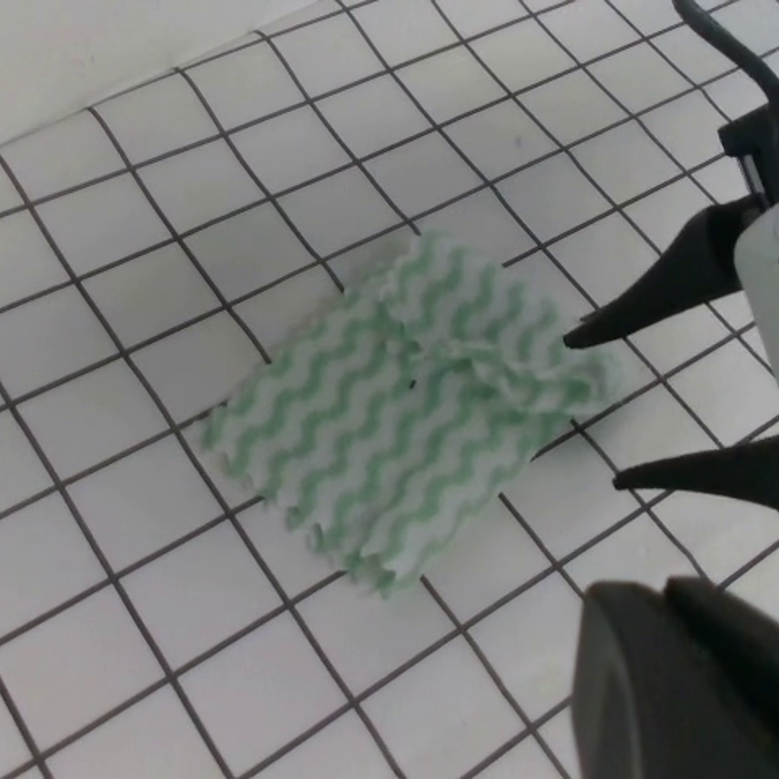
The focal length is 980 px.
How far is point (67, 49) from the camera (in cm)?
41.0
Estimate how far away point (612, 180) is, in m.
0.469
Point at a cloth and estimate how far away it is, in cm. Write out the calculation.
Location: (398, 413)
Edges: (326, 312), (495, 496)
Apparent span = √((495 - 326)² + (496 - 312)²) = 250 px
Actual span ≈ 10.2 cm
Depth = focal length · actual span / apparent span = 980 · 10.2 / 250 = 40.0 cm
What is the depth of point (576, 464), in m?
0.390
